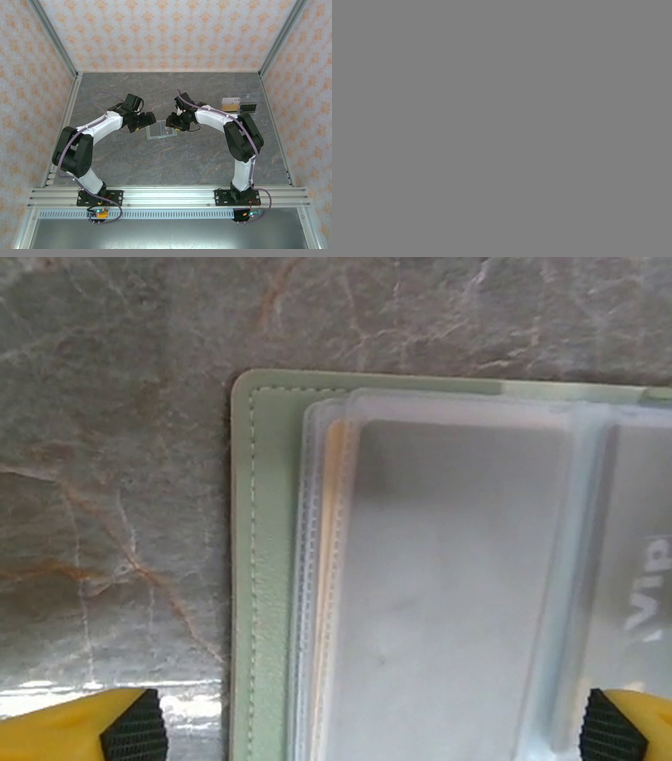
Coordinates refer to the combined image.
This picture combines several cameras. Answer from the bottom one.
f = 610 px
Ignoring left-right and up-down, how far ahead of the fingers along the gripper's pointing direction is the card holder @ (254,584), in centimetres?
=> 3.2
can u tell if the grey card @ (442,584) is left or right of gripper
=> right
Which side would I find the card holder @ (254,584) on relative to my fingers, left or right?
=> left
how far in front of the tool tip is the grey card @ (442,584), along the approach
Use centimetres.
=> 4.4
